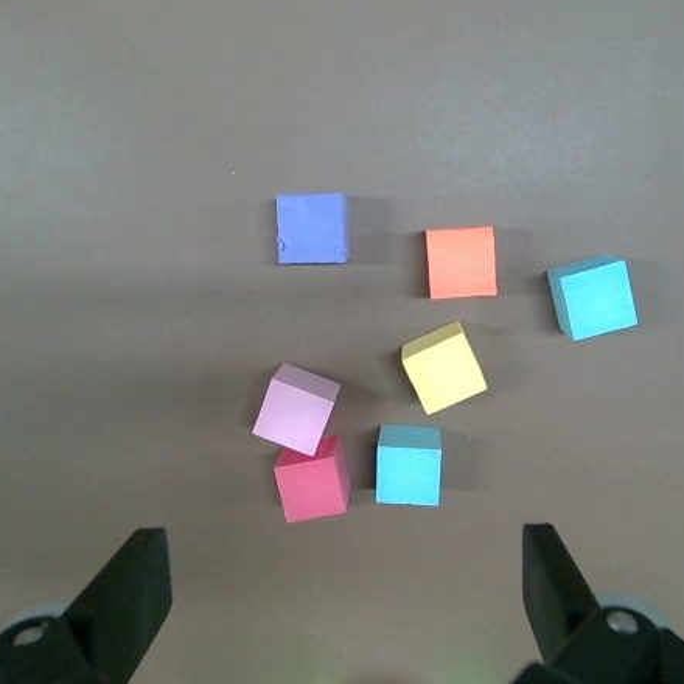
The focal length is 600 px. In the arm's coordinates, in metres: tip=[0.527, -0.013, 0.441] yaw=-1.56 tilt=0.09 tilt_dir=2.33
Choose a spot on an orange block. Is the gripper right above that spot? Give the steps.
Orange block: at (462, 252)
Where the gripper would land: (401, 294)
Gap right in the image: about 0.056 m
Gap up in the image: about 0.045 m
Image right, in the arm's axes = (cos(yaw), sin(yaw)) = (cos(-1.56), sin(-1.56)) = (0.011, -1.000)
Image up, in the arm's axes = (-sin(yaw), cos(yaw)) = (1.000, 0.011)
Move = gap right * image right + gap up * image up = 0.056 * (0.011, -1.000) + 0.045 * (1.000, 0.011) = (0.046, -0.056) m
New position = tip + move = (0.527, -0.013) + (0.046, -0.056) = (0.573, -0.069) m
Length of the move = sqrt(0.046^2 + (-0.056)^2) = 0.072 m
Lined up (within 0.02 m)? 0.072 >= 0.02, so no
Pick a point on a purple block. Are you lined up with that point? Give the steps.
Purple block: at (299, 400)
Where the gripper would land: (401, 294)
Gap right in the image: about -0.095 m
Gap up in the image: about -0.090 m
Image right, in the arm's axes = (cos(yaw), sin(yaw)) = (cos(-1.56), sin(-1.56)) = (0.011, -1.000)
Image up, in the arm's axes = (-sin(yaw), cos(yaw)) = (1.000, 0.011)
Move = gap right * image right + gap up * image up = -0.095 * (0.011, -1.000) + (-0.090) * (1.000, 0.011) = (-0.091, 0.094) m
New position = tip + move = (0.527, -0.013) + (-0.091, 0.094) = (0.436, 0.081) m
Length of the move = sqrt((-0.091)^2 + 0.094^2) = 0.131 m
Lined up (within 0.02 m)? 0.131 >= 0.02, so no
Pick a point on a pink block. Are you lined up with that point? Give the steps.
Pink block: at (313, 482)
Where the gripper would land: (401, 294)
Gap right in the image: about -0.086 m
Gap up in the image: about -0.175 m
Image right, in the arm's axes = (cos(yaw), sin(yaw)) = (cos(-1.56), sin(-1.56)) = (0.011, -1.000)
Image up, in the arm's axes = (-sin(yaw), cos(yaw)) = (1.000, 0.011)
Move = gap right * image right + gap up * image up = -0.086 * (0.011, -1.000) + (-0.175) * (1.000, 0.011) = (-0.176, 0.084) m
New position = tip + move = (0.527, -0.013) + (-0.176, 0.084) = (0.351, 0.071) m
Length of the move = sqrt((-0.176)^2 + 0.084^2) = 0.195 m
Lined up (within 0.02 m)? 0.195 >= 0.02, so no
